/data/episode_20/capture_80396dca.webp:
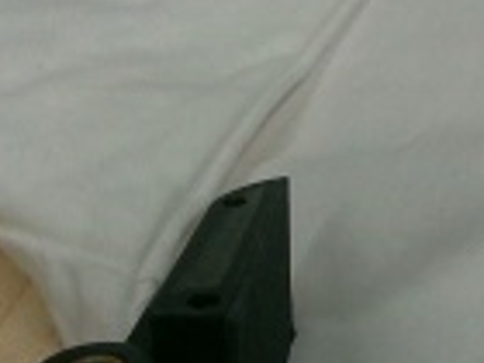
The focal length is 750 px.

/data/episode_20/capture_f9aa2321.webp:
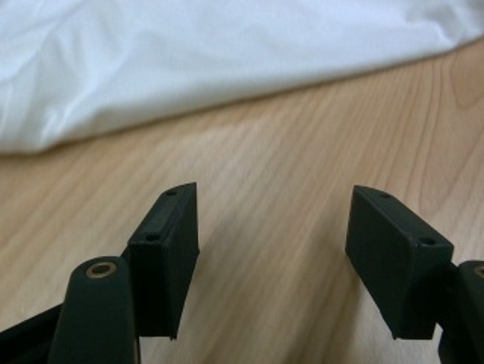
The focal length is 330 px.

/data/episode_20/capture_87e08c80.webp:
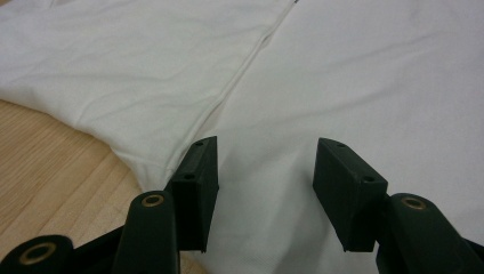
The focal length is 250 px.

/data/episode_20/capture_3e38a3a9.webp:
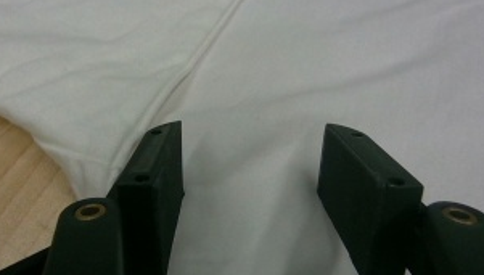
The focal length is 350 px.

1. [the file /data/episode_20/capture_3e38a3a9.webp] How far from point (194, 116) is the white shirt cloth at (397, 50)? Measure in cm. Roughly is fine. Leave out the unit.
9
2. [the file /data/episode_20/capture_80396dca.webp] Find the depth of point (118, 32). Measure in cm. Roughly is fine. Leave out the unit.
15
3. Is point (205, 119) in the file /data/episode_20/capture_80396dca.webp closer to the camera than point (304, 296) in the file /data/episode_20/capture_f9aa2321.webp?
No.
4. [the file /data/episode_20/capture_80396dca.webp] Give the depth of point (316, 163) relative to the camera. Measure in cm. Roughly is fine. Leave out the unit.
13
